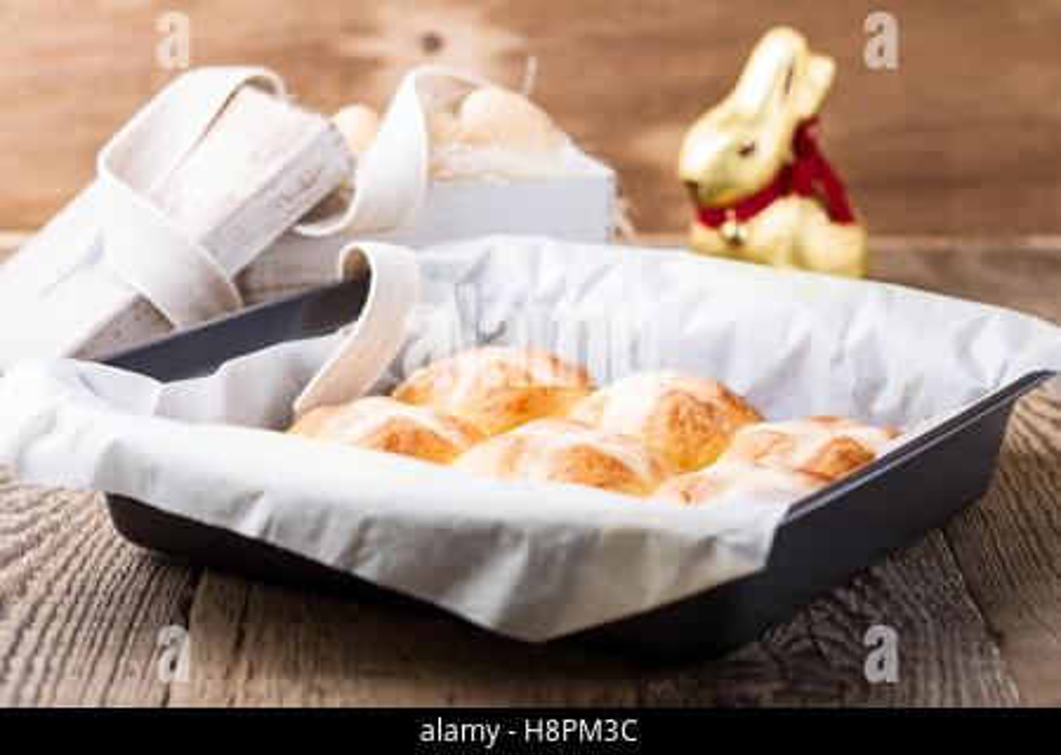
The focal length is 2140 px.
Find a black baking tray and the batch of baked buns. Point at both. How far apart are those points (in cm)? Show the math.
Black baking tray: at (668, 628), depth: about 66.8 cm
Batch of baked buns: at (597, 428), depth: about 80.4 cm
Offset in the image plane: about 6.2 cm
Depth offset = 80.4 - 66.8 = 13.6 cm
Total distance = sqrt(offset in the image plane^2 + depth offset^2) = sqrt(6.2^2 + 13.6^2) = 14.9 cm
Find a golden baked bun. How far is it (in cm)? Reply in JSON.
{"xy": [569, 456], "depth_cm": 75.3}
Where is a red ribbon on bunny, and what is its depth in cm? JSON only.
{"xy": [791, 185], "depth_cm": 107.0}
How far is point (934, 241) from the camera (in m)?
1.32
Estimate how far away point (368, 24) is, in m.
1.27
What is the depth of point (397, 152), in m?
0.97
